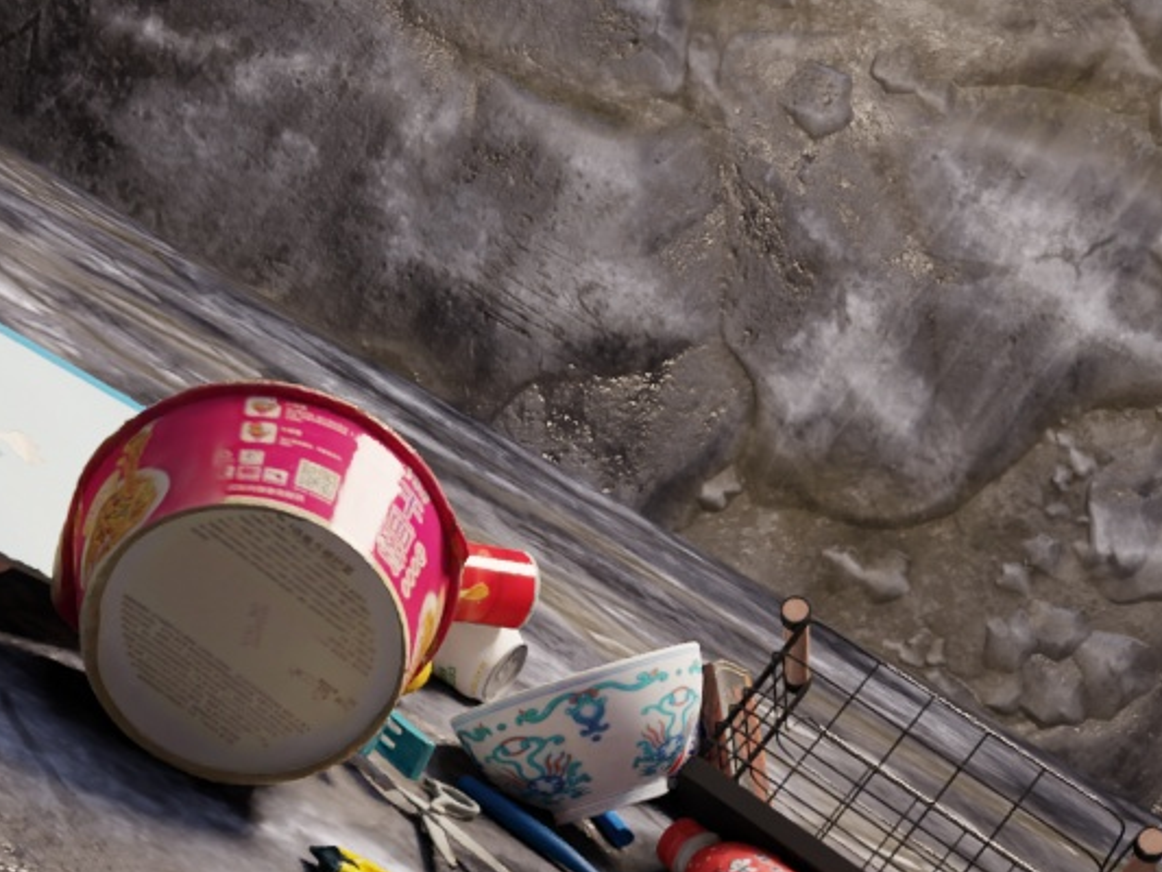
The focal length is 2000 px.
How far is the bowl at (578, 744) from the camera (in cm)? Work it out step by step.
Edges: (461, 745), (704, 663)
True size ≈ 14.2 cm
Size in the image = sqrt((704 - 461)^2 + (745 - 663)^2) = 256 px
Depth = focal length * true size / size in the image = 2000 * 14.2 / 256 = 110.9 cm
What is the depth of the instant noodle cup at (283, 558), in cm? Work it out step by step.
Edges: (52, 581), (460, 581)
True size ≈ 17.5 cm
Size in the image = 460 - 52 = 408 px
Depth = focal length * true size / size in the image = 2000 * 17.5 / 408 = 85.8 cm
